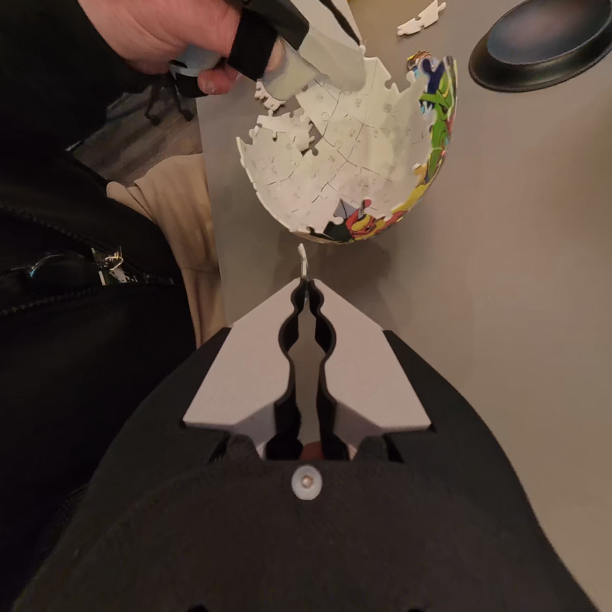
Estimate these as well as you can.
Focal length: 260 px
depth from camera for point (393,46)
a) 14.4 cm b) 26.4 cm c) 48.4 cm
b
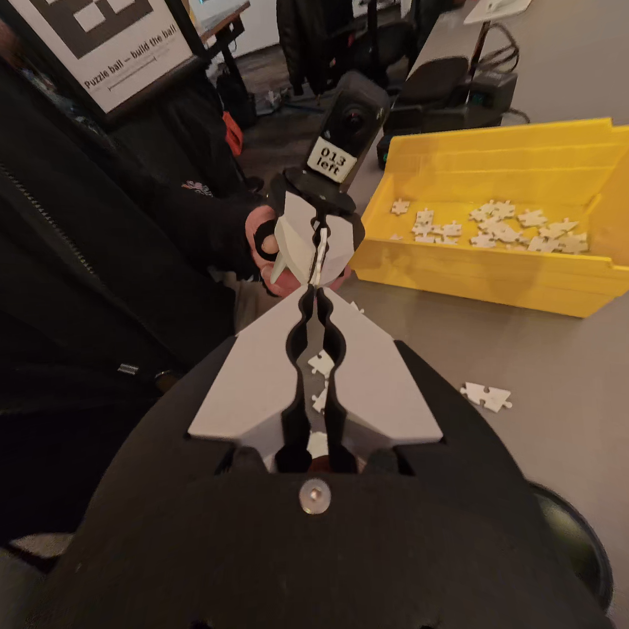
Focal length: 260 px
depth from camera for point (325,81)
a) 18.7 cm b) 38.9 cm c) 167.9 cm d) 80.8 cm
c
